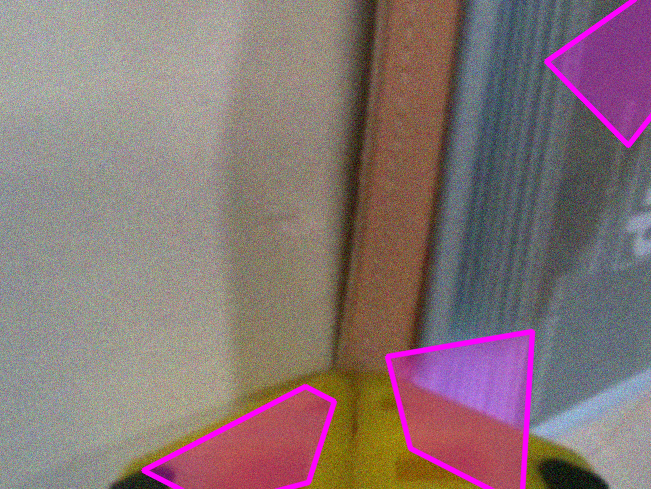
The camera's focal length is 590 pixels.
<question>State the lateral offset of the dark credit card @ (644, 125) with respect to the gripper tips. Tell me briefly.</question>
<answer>Probably 1.8 in to the right.</answer>
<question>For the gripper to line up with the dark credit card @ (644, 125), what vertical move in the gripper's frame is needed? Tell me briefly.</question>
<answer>Looks like 1.6 in up.</answer>
